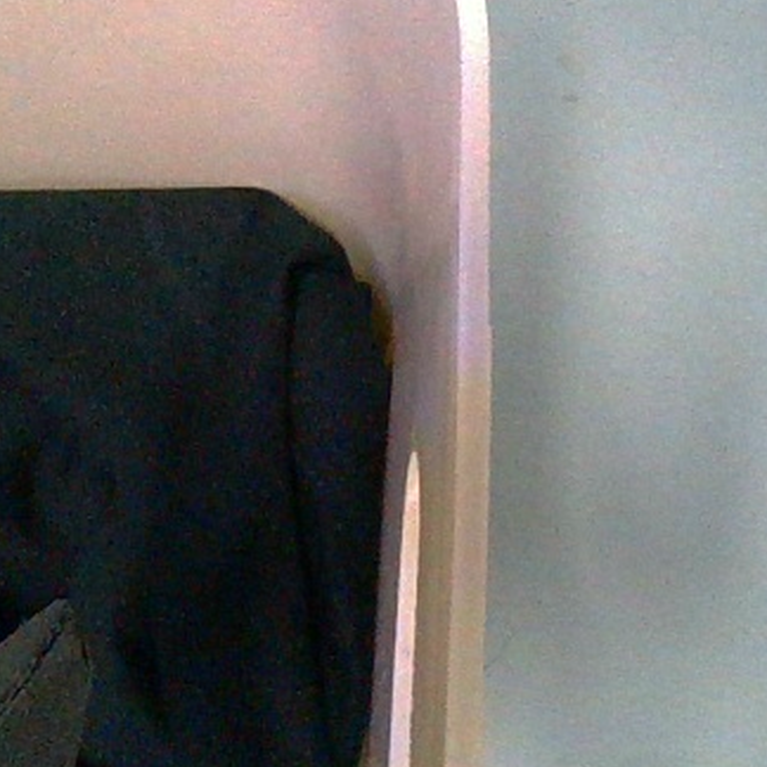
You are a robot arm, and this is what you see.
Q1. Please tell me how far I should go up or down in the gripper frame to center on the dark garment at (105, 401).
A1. You'd move 4.0 cm down.

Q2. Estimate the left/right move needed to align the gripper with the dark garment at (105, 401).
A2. Roughly 7.1 cm left.

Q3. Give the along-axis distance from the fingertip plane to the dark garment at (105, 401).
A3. About 11.6 cm, forward only.

